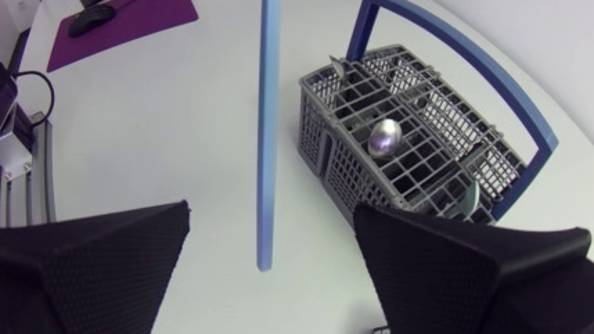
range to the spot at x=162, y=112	42.9 cm.
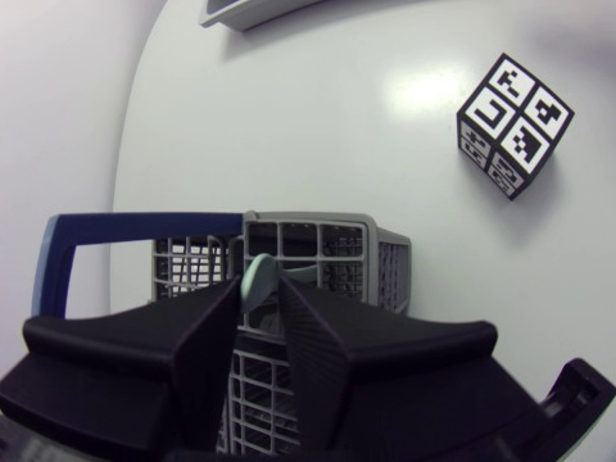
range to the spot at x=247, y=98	30.2 cm.
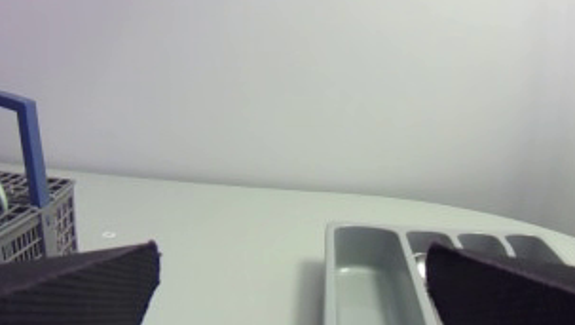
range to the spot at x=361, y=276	49.6 cm.
